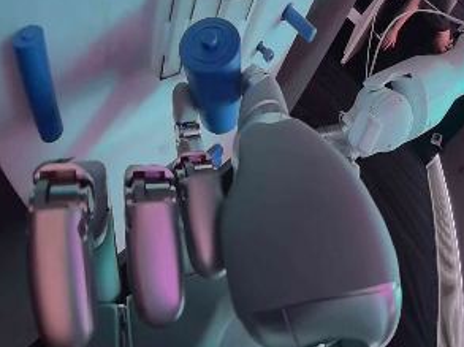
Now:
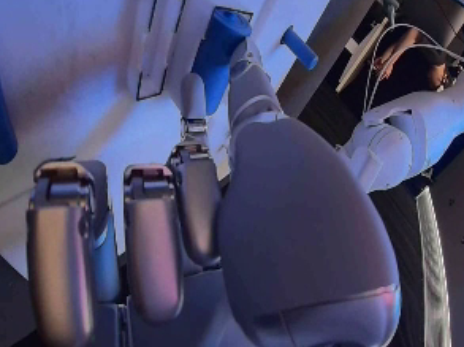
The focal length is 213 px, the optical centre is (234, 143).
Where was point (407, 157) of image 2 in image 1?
[408, 119]
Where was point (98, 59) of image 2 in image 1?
[128, 47]
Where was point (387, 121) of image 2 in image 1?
[387, 85]
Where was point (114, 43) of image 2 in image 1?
[140, 32]
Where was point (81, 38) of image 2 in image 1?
[114, 31]
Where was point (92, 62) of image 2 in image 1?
[123, 50]
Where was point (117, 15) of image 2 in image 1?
[143, 8]
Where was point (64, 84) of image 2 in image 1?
[99, 70]
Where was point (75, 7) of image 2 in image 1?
[109, 5]
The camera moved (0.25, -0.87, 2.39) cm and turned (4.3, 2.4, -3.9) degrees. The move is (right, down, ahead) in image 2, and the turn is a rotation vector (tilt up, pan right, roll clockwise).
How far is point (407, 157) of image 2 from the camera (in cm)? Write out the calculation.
Same point in image 1: (408, 119)
Lens distortion: too large to triangulate
Depth ≈ 26.2 cm
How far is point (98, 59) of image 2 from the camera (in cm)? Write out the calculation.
Same point in image 1: (128, 47)
Lens distortion: too large to triangulate
Depth ≈ 9.4 cm
